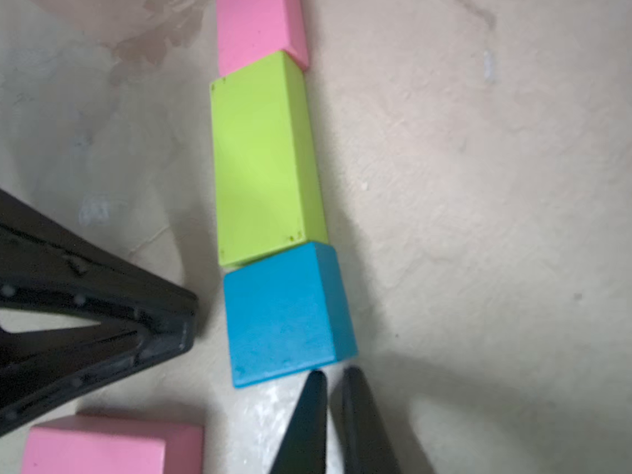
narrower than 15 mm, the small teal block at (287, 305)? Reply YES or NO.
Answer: NO
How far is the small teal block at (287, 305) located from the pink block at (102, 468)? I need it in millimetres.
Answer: That's roughly 71 mm.
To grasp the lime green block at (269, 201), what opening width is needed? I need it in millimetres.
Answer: Just about 32 mm.
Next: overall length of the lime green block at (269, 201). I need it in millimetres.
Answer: I'd say 59 mm.
